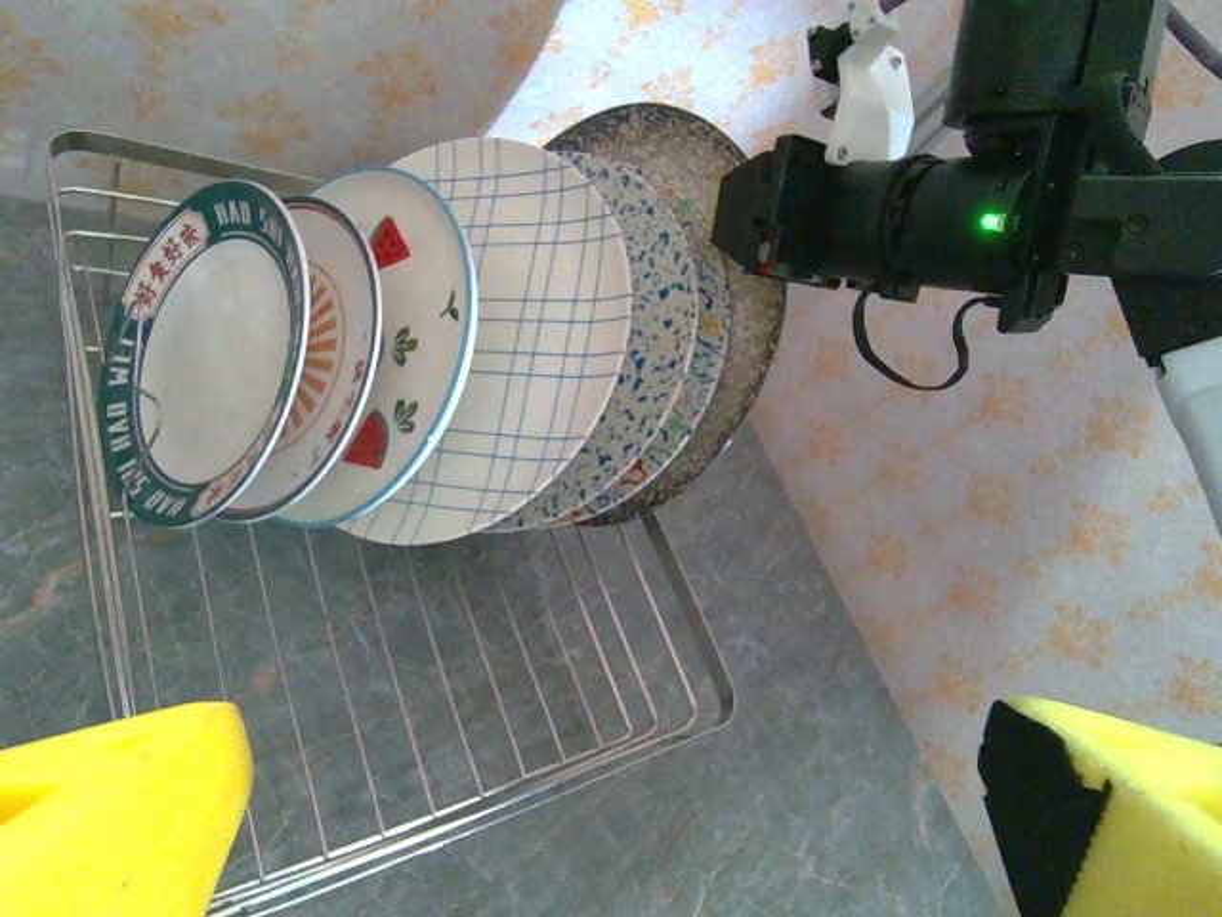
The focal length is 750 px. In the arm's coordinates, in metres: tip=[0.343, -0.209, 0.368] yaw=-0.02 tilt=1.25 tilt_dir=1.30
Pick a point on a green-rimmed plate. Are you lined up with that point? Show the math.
Green-rimmed plate: at (205, 342)
Where the gripper would land if lowered vertically: below the image
Error right in the image ≈ -0.082 m
Error up in the image ≈ 0.280 m
Image right, in the arm's axes = (cos(yaw), sin(yaw)) = (cos(-0.02), sin(-0.02)) = (1.000, -0.020)
Image up, in the arm's axes = (-sin(yaw), cos(yaw)) = (0.020, 1.000)
Move = error right × image right + error up × image up = -0.082 × (1.000, -0.020) + 0.280 × (0.020, 1.000) = (-0.076, 0.282) m
Target = tip + move = (0.343, -0.209) + (-0.076, 0.282) = (0.267, 0.073) m
Length of the move = √((-0.076)² + 0.282²) = 0.292 m
Lined up (within 0.02 m)? 0.292 ≥ 0.02, so no
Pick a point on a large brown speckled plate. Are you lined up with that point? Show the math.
Large brown speckled plate: at (680, 151)
Where the gripper would land if lowered vertically: below the image
Error right in the image ≈ 0.116 m
Error up in the image ≈ 0.426 m
Image right, in the arm's axes = (cos(yaw), sin(yaw)) = (cos(-0.02), sin(-0.02)) = (1.000, -0.020)
Image up, in the arm's axes = (-sin(yaw), cos(yaw)) = (0.020, 1.000)
Move = error right × image right + error up × image up = 0.116 × (1.000, -0.020) + 0.426 × (0.020, 1.000) = (0.125, 0.424) m
Target = tip + move = (0.343, -0.209) + (0.125, 0.424) = (0.468, 0.215) m
Length of the move = √(0.125² + 0.424²) = 0.442 m
Lined up (within 0.02 m)? 0.442 ≥ 0.02, so no
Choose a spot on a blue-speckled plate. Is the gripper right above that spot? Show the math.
Blue-speckled plate: at (659, 253)
Where the gripper would land if lowered vertically: below the image
Error right in the image ≈ 0.117 m
Error up in the image ≈ 0.348 m
Image right, in the arm's axes = (cos(yaw), sin(yaw)) = (cos(-0.02), sin(-0.02)) = (1.000, -0.020)
Image up, in the arm's axes = (-sin(yaw), cos(yaw)) = (0.020, 1.000)
Move = error right × image right + error up × image up = 0.117 × (1.000, -0.020) + 0.348 × (0.020, 1.000) = (0.124, 0.346) m
Target = tip + move = (0.343, -0.209) + (0.124, 0.346) = (0.467, 0.137) m
Length of the move = √(0.124² + 0.346²) = 0.368 m
Lined up (within 0.02 m)? 0.368 ≥ 0.02, so no
